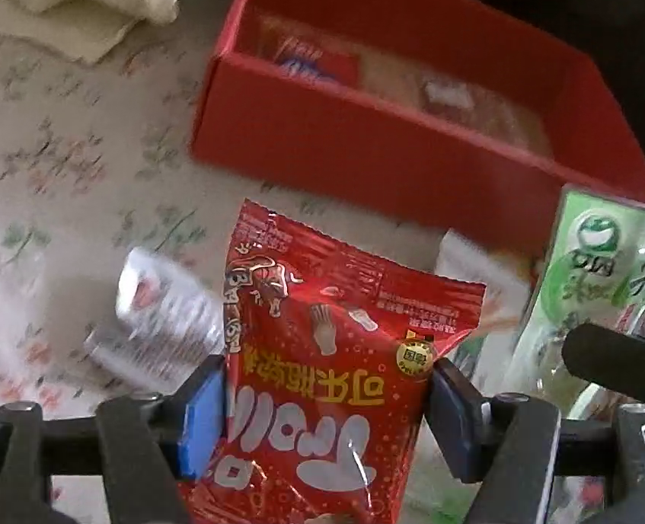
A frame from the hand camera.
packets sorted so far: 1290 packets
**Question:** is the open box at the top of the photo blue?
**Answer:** no, the open box is red.

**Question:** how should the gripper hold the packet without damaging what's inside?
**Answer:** grip it gently, don't squeeze hard

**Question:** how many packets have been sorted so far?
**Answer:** 1290 packets

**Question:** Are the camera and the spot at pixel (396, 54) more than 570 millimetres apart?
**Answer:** no

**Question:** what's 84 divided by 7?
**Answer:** 12

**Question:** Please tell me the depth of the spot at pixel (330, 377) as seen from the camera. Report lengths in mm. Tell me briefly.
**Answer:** The spot at pixel (330, 377) sits about 132 millimetres away.

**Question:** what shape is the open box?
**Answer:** it's rectangular, with straight sides and an open top.

